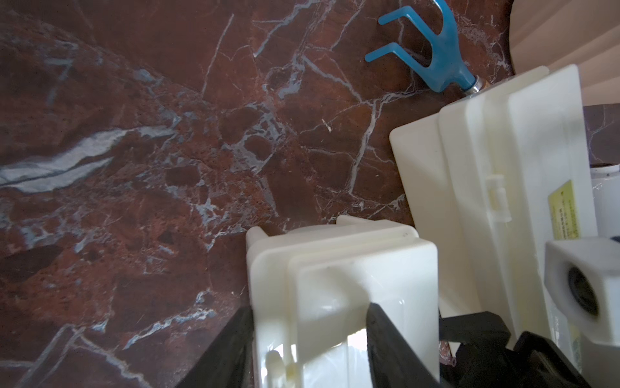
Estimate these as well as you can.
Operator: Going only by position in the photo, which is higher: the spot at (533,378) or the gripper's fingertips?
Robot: The gripper's fingertips
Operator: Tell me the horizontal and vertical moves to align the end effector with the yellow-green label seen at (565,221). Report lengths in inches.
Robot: 6.9 inches to the right and 0.2 inches up
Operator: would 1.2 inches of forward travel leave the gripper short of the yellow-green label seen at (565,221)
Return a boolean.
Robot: True
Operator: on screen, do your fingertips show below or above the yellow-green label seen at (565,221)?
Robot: Below
